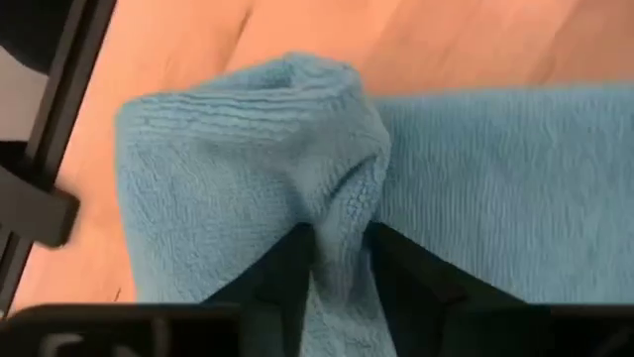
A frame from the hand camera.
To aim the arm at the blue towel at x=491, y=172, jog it 4.4 cm to the right and 2.4 cm up.
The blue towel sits 9.8 cm from the camera.
